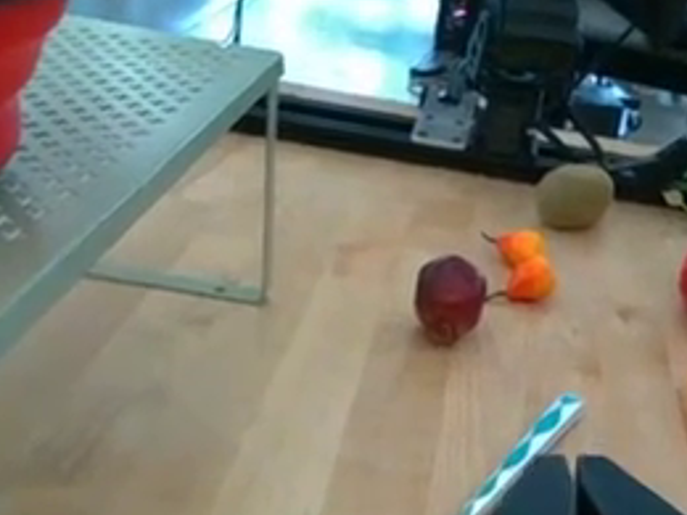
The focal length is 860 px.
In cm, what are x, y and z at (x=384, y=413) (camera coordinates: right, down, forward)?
(2.3, 8.4, 45.6)

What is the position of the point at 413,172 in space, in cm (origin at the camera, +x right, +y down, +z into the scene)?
(6.5, -7.4, 77.4)

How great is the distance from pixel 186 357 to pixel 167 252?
0.417ft

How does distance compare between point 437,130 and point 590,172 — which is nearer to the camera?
point 590,172

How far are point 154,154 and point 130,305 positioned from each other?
0.21 meters

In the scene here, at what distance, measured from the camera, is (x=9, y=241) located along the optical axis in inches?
10.64

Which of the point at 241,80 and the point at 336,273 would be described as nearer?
the point at 241,80

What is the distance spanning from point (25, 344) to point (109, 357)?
46 mm

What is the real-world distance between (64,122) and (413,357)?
0.23 m

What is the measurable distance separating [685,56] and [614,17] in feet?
0.37

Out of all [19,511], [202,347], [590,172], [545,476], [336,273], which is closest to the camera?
[545,476]

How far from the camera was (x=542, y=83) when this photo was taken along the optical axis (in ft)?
2.53

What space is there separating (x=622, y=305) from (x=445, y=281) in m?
0.15

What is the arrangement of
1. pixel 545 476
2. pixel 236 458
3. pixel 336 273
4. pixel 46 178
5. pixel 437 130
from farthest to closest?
pixel 437 130 → pixel 336 273 → pixel 236 458 → pixel 46 178 → pixel 545 476

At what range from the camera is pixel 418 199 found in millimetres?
721

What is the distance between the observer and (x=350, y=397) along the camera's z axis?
1.539 ft

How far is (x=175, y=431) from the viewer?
43.3 centimetres

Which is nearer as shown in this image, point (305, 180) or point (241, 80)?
point (241, 80)

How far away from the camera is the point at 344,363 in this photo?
498mm

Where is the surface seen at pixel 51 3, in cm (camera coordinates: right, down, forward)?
(-7.9, -7.0, 26.2)

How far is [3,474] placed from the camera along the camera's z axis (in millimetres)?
400

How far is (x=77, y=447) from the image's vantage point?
41.8 centimetres

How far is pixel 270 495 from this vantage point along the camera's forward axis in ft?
1.30
